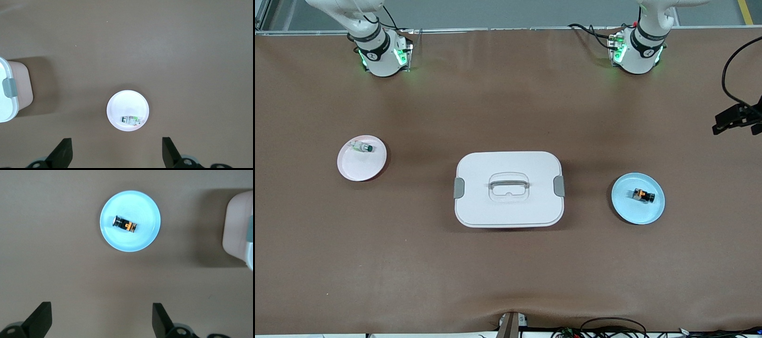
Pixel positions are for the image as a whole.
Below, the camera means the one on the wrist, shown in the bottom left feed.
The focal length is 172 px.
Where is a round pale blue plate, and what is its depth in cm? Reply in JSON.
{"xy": [146, 239], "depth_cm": 54.8}
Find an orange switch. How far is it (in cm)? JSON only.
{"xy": [125, 224], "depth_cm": 50.5}
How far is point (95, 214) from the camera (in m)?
0.536
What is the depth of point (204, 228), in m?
0.557
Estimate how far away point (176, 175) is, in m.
0.520
